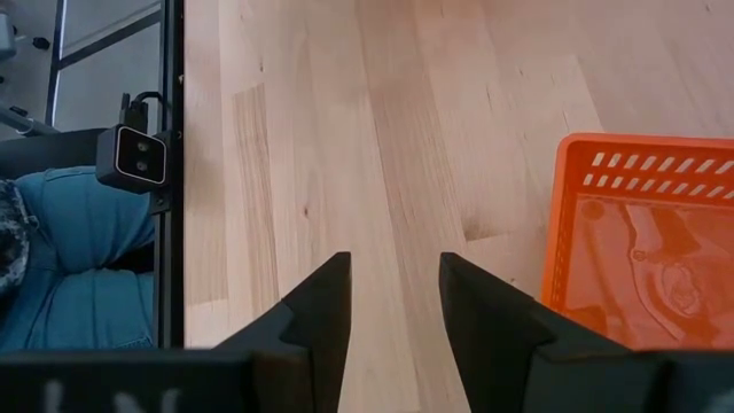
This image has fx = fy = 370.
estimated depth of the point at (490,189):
239 millimetres
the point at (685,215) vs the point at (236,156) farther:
The point at (236,156)
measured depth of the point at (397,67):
284 millimetres
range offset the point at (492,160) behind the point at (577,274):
34 millimetres
